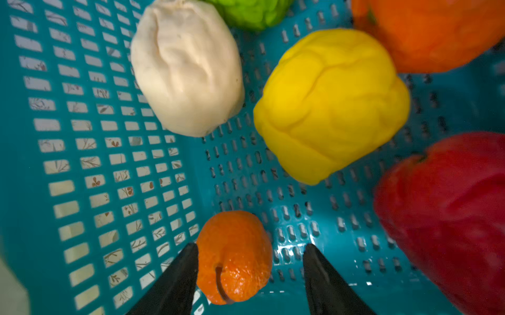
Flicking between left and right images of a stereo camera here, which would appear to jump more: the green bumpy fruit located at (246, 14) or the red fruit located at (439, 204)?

the red fruit

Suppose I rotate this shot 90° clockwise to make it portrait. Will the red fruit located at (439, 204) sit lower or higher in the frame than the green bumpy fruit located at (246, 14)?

lower

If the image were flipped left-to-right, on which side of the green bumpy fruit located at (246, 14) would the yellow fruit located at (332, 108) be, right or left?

left

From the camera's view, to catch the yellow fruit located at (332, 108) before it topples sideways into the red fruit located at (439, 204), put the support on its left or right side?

right

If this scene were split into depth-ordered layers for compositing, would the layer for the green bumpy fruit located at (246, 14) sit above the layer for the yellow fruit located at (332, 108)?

no

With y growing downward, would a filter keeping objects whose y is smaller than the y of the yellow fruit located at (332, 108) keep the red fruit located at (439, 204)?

no

